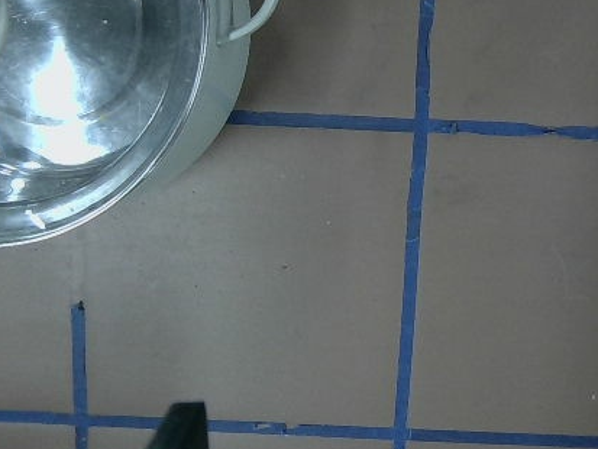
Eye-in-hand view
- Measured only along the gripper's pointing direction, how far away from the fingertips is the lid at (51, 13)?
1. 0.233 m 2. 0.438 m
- 1.
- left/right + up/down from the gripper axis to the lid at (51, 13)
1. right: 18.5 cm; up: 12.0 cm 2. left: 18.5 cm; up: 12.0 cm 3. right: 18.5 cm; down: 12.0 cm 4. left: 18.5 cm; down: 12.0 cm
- 2.
